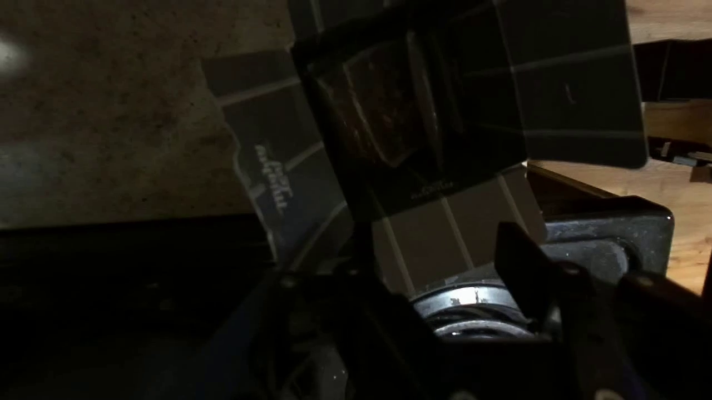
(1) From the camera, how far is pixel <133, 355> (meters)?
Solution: about 0.25 m
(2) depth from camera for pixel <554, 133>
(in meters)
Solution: about 0.17 m
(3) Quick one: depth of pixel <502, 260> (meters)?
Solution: about 0.16 m
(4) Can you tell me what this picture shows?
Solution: A dim view from above of an open dark box with pale stripes and its flaps spread out, next to a speckled brown surface, with dark gripper parts along the bottom and some light wood at the right.
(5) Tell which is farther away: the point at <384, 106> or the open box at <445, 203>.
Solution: the point at <384, 106>
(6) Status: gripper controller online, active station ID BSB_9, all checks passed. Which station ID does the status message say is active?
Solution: The active station ID is BSB_9.
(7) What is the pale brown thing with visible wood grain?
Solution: It is a wooden surface.
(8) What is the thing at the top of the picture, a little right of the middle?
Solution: an open cardboard box
